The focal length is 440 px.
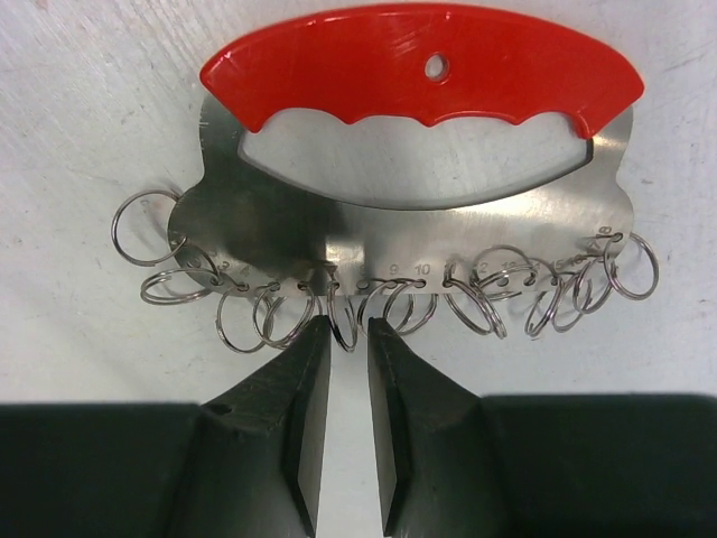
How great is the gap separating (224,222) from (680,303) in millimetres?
179

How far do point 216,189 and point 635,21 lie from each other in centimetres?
12.2

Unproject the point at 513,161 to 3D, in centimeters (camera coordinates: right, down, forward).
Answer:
(4.8, -3.2, 13.4)

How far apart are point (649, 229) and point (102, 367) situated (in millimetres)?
208

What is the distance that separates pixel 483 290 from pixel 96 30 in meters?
0.137

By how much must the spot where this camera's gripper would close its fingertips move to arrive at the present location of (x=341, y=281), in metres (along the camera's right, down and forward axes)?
(-0.002, -0.014, 0.003)

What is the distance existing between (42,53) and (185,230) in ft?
0.182

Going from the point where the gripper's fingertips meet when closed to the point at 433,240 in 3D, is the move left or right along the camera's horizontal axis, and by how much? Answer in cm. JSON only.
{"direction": "right", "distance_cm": 2.8}

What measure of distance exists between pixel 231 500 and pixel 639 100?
0.145m

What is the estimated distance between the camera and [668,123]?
0.131 meters

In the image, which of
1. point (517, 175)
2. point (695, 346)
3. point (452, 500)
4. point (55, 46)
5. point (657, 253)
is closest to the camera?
point (452, 500)

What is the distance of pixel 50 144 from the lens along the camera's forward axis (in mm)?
119

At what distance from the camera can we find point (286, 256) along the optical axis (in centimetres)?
14.5

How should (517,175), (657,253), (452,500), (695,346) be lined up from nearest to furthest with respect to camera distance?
(452,500) → (517,175) → (657,253) → (695,346)

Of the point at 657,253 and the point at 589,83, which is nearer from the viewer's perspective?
the point at 589,83

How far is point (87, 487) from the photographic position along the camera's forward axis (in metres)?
0.029

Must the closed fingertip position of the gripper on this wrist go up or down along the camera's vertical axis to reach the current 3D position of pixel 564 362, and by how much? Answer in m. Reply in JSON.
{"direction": "down", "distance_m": 0.023}

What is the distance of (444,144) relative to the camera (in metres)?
0.129

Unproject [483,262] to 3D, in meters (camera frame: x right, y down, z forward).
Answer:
(0.044, -0.002, 0.154)

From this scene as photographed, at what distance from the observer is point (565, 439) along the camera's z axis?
0.031 m

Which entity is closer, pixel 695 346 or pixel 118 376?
pixel 118 376

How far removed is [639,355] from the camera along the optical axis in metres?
0.194

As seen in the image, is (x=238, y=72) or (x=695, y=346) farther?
(x=695, y=346)

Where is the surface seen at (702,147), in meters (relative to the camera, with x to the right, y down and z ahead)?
(0.109, -0.038, 0.137)

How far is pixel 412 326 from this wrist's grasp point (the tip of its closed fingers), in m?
0.033

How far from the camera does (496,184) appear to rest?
139 mm

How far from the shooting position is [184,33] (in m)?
0.106
